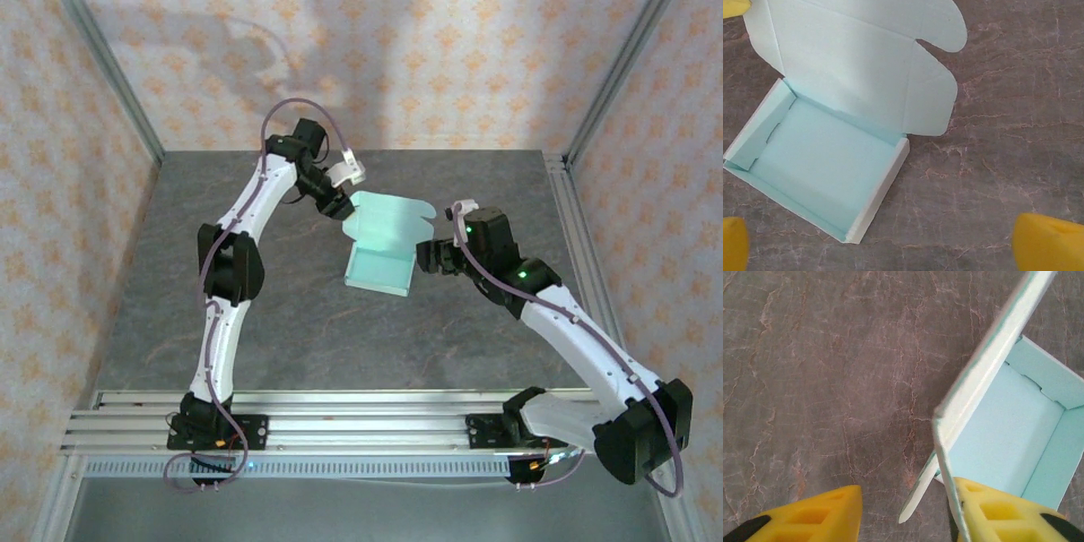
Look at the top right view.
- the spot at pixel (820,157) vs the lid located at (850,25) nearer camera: The lid located at (850,25)
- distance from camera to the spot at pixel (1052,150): 311 millimetres
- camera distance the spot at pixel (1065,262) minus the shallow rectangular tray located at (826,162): -249 millimetres
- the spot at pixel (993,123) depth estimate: 325 millimetres
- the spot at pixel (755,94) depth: 363 millimetres
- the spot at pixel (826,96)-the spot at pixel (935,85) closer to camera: The spot at pixel (935,85)
